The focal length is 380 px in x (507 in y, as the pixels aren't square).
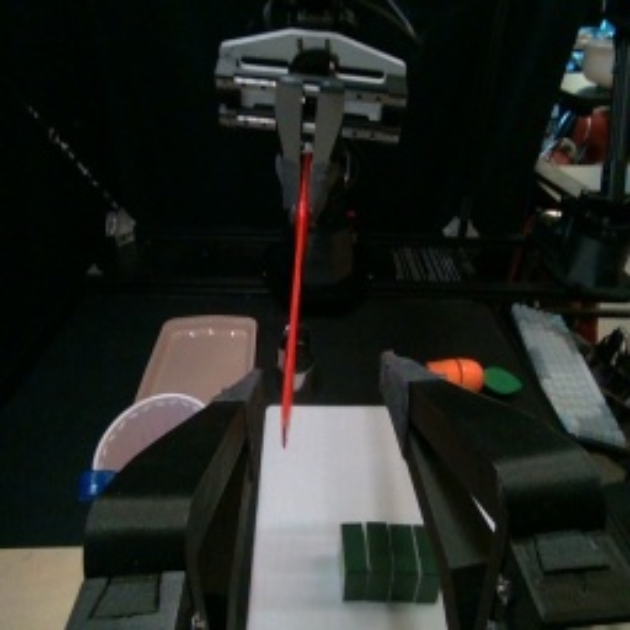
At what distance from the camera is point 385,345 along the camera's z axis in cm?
61.5

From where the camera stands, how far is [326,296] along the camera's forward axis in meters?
0.670
